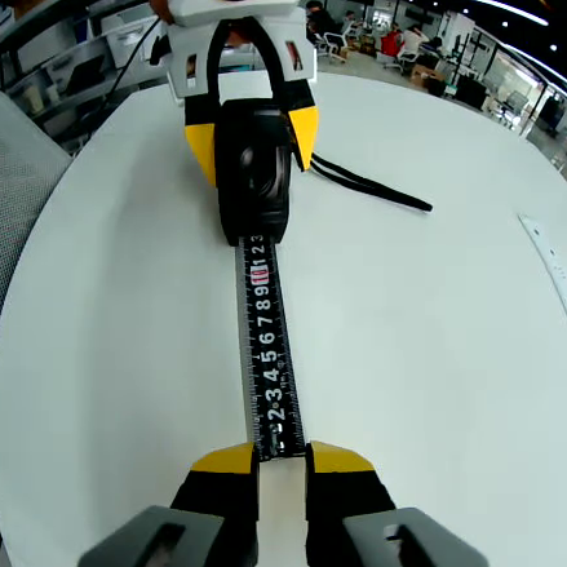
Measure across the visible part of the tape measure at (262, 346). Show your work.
Actual size ≈ 2.4 cm
Opposite edges: (242, 350), (288, 343)
Size in the image = sqrt((288 - 242)^2 + (350 - 343)^2) = 47 px
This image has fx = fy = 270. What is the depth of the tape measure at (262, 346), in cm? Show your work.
Depth = focal length * actual size / size in the image = 270 * 2.4 / 47 = 13.8 cm
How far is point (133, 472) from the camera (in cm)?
11.5
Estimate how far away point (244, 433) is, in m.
0.130
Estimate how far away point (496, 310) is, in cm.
17.0
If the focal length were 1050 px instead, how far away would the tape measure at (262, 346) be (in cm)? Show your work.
Depth = focal length * actual size / size in the image = 1050 * 2.4 / 47 = 53.6 cm
